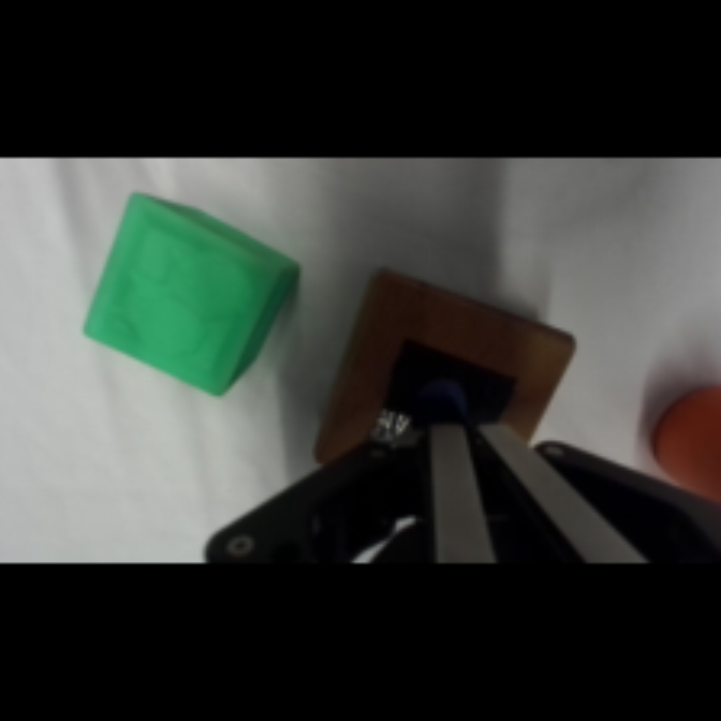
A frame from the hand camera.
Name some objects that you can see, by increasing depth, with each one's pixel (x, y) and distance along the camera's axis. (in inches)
1. green cube: [185, 294]; 5.5 in
2. brown wooden block: [397, 310]; 6.1 in
3. orange ball: [687, 439]; 7.5 in

